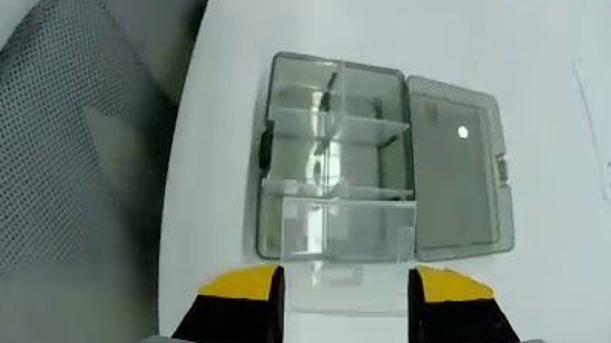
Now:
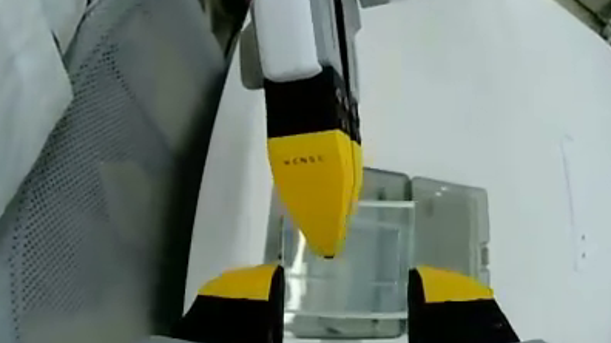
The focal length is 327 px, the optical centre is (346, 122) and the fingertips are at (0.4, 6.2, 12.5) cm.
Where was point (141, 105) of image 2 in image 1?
[117, 24]
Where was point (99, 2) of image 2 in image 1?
out of view
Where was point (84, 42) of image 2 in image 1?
out of view
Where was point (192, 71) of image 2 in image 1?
[173, 3]
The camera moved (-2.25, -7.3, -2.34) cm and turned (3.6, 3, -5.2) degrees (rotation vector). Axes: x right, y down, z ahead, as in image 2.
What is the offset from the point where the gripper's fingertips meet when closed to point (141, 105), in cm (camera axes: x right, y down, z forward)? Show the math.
Match in image 1: (117, 24)
Lens distortion: too large to triangulate
Depth by eye ≈ 23.3 cm
Right of the camera ≈ -17.1 cm
Down from the camera ≈ -1.4 cm
From the fingertips = (right, down, depth) − fingertips = (-17.1, -1.4, 23.3) − (0.4, 6.2, 12.5) = (-17.5, -7.6, 10.8) cm
Between the fingers? no
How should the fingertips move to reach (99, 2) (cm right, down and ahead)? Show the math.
Match in image 1: out of view, so can't triangulate
Depth by eye ≈ 16.6 cm
Right of the camera ≈ -17.0 cm
Down from the camera ≈ -8.3 cm
From the fingertips = (right, down, depth) − fingertips = (-17.0, -8.3, 16.6) − (0.4, 6.2, 12.5) = (-17.4, -14.5, 4.1) cm
Between the fingers? no
